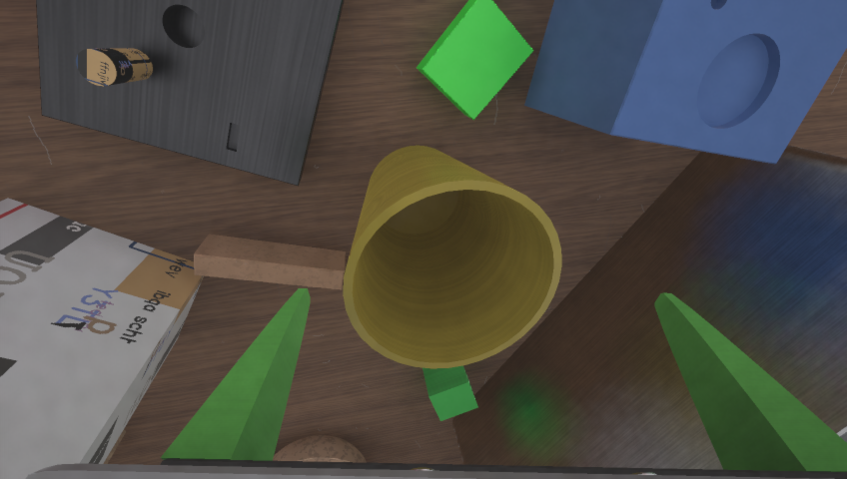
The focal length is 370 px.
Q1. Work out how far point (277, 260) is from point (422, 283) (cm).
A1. 7.7 cm

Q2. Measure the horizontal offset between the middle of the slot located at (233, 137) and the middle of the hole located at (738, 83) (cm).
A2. 19.2 cm

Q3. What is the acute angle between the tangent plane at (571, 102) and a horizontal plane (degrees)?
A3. 90 deg

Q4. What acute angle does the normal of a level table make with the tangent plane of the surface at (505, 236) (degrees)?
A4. 7 deg

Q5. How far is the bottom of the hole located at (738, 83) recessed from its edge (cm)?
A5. 0.4 cm

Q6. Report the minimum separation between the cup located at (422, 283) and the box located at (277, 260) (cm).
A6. 2.4 cm

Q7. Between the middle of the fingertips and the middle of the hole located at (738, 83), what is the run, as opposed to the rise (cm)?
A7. 11.6 cm

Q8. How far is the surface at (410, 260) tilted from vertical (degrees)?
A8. 7 deg

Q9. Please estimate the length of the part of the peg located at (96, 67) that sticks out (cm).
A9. 2.7 cm

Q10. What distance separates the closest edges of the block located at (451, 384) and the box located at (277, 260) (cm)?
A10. 10.2 cm

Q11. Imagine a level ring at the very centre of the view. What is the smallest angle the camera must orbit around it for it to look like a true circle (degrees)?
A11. 29 deg

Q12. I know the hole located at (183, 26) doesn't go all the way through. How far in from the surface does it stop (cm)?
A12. 1.1 cm

